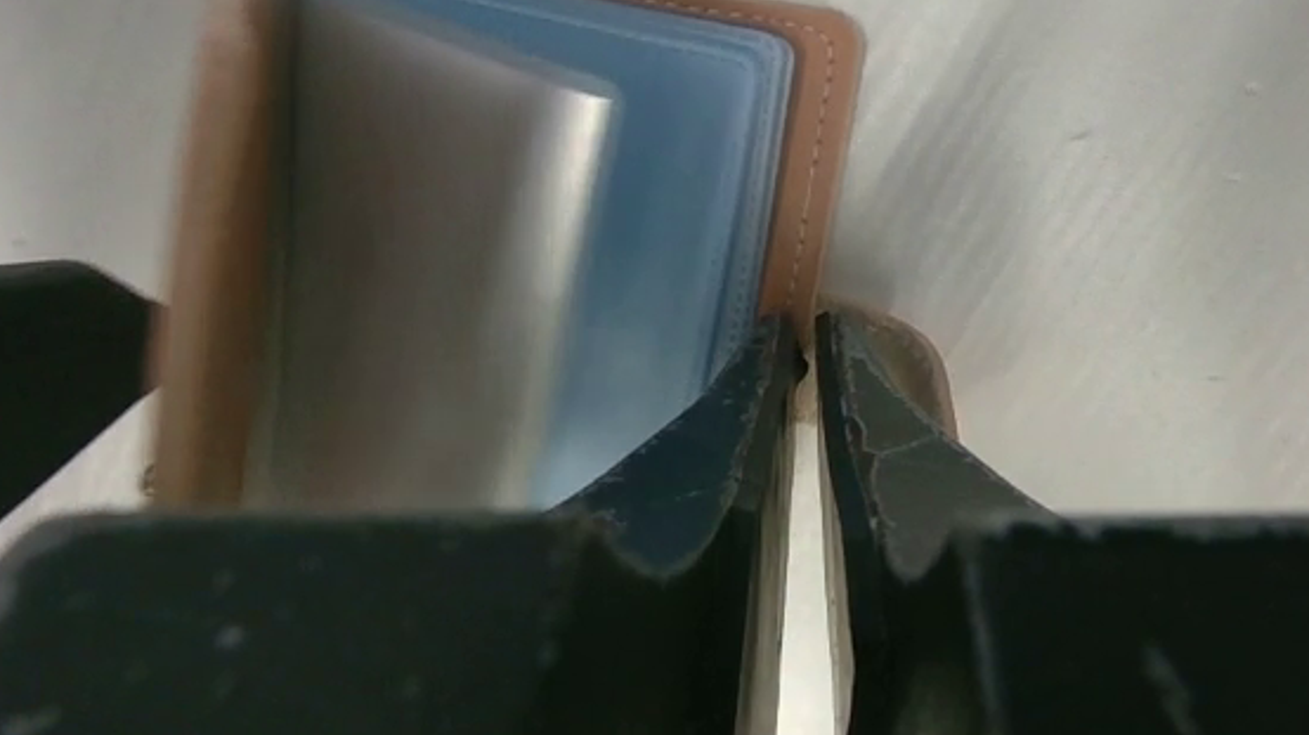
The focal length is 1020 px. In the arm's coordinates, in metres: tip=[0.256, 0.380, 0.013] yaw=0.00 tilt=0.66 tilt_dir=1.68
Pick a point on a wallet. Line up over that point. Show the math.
Wallet: at (511, 159)
Where the gripper would land: (802, 321)
Offset right in the image ≈ -0.037 m
Offset up in the image ≈ 0.027 m
Image right, in the arm's axes = (cos(yaw), sin(yaw)) = (cos(0.00), sin(0.00)) = (1.000, 0.000)
Image up, in the arm's axes = (-sin(yaw), cos(yaw)) = (0.000, 1.000)
Move = offset right · image right + offset up · image up = -0.037 · (1.000, 0.000) + 0.027 · (0.000, 1.000) = (-0.037, 0.027) m
New position = tip + move = (0.256, 0.380) + (-0.037, 0.027) = (0.219, 0.407) m
Distance to move = √((-0.037)² + 0.027²) = 0.046 m
Already lined up (within 0.02 m)? 0.046 ≥ 0.02, so no
